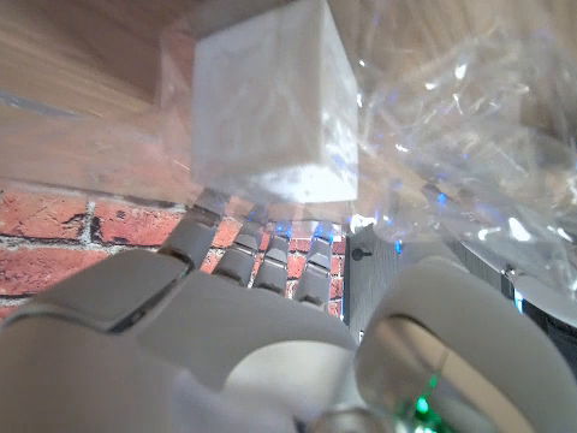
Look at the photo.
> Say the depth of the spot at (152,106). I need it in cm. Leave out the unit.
15.9
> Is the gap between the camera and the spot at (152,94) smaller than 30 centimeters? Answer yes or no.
Yes.
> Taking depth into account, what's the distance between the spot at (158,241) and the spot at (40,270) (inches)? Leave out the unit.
6.0
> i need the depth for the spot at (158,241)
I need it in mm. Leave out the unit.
469
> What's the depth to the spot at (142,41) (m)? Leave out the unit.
0.112
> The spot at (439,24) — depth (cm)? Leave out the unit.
9.6
